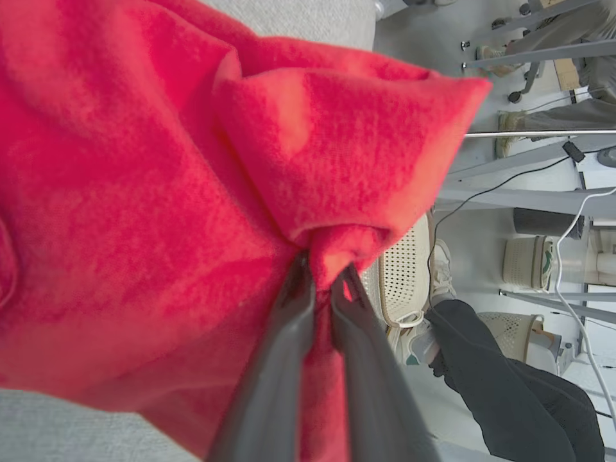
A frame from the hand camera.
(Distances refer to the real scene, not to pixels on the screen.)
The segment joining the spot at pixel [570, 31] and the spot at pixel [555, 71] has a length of one hundred eighteen centimetres.
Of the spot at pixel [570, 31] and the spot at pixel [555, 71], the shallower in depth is the spot at pixel [570, 31].
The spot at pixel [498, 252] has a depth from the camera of one hundred seventy-three centimetres.
